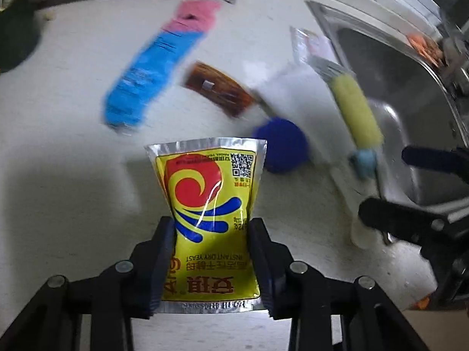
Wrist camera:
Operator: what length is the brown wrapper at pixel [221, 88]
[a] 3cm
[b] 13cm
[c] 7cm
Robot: c
